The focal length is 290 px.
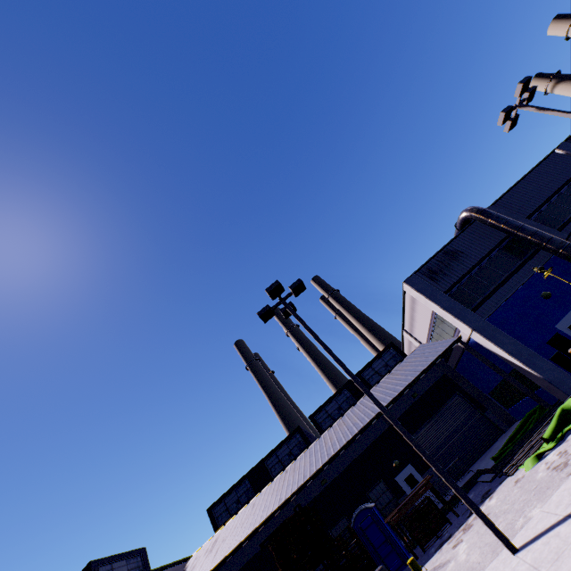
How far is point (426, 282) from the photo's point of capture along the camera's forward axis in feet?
62.8

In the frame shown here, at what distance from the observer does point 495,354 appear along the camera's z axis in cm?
1641

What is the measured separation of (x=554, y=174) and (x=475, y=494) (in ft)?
72.2

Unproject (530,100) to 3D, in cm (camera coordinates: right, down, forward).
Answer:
(1259, -952, 1468)

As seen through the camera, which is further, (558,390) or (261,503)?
(261,503)

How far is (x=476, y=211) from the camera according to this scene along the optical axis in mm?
19766

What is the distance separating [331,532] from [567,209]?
89.1ft

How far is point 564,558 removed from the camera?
510cm

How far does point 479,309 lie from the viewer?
17.3m

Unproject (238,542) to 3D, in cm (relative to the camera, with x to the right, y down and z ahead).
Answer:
(-266, 1456, 1620)

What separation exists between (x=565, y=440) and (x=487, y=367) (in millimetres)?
8476

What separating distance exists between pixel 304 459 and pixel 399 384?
8761mm

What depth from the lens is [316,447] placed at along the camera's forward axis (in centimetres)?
2111

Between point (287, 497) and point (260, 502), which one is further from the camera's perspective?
point (260, 502)

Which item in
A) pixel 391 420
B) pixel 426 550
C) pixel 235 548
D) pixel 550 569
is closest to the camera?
pixel 550 569

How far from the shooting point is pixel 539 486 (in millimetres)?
9031

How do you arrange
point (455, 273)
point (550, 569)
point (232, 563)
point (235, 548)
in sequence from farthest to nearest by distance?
point (232, 563), point (455, 273), point (235, 548), point (550, 569)

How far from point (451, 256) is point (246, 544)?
83.0ft

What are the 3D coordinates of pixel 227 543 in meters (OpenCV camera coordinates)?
(-3.58, 15.83, 17.50)

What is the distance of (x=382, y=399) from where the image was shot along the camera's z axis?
1894 centimetres

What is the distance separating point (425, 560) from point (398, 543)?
2055 mm

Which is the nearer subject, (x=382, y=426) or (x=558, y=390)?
(x=558, y=390)

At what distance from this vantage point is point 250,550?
20469 mm
